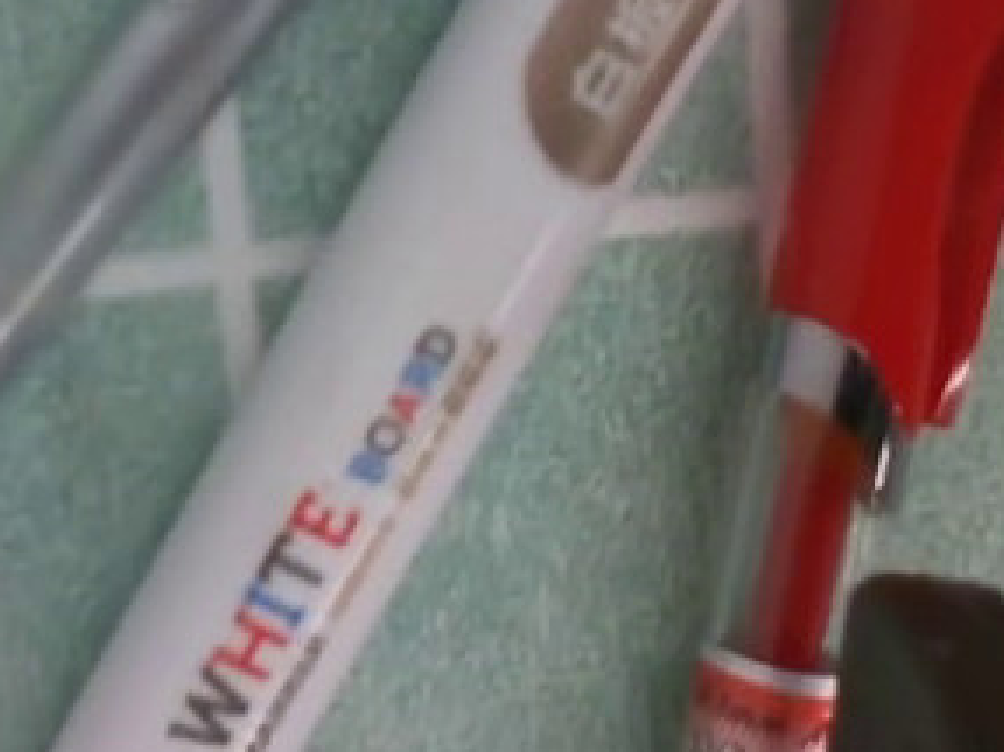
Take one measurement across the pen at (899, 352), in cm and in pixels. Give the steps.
Physical span ≈ 1.3 cm
Endpoints: (777, 319), (966, 370)
Span in pixels = √((966 − 777)² + (370 − 319)²) = 196 px
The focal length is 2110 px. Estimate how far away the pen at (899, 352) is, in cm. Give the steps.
Depth = focal length × physical span / span in pixels = 2110 × 1.3 / 196 = 14.0 cm
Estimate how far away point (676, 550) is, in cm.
16.0
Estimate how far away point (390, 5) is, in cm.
15.4
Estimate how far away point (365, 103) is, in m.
0.155
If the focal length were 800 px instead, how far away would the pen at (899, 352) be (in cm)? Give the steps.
Depth = focal length × physical span / span in pixels = 800 × 1.3 / 196 = 5.3 cm
